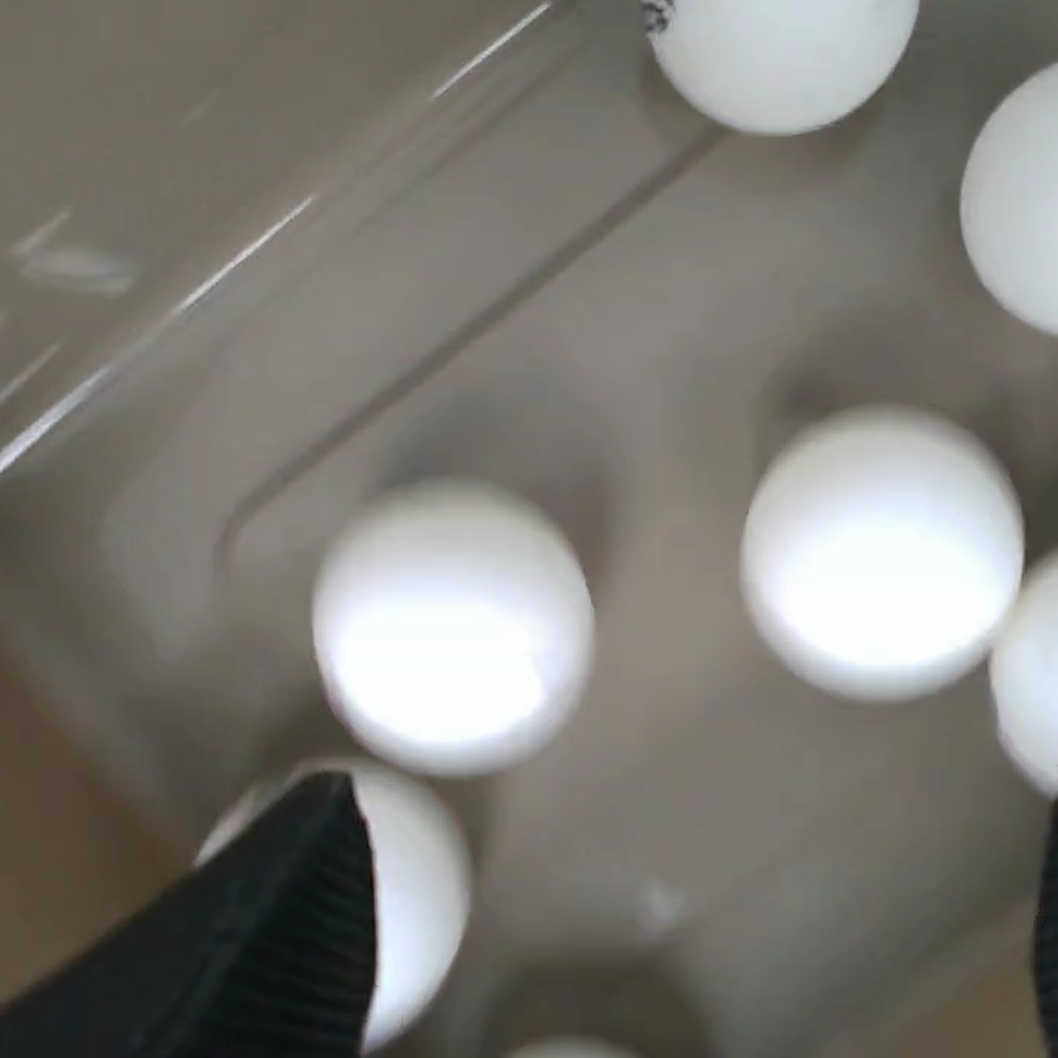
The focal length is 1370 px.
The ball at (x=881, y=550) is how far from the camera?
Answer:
18.8 centimeters.
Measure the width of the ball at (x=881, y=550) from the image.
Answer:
3.9 centimeters.
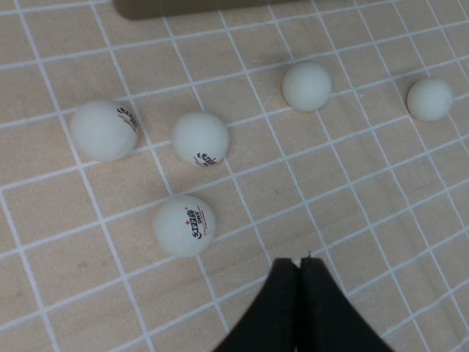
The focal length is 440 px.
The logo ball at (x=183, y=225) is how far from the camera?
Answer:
27.4 centimeters.
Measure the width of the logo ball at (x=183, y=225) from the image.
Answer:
3.9 centimeters.
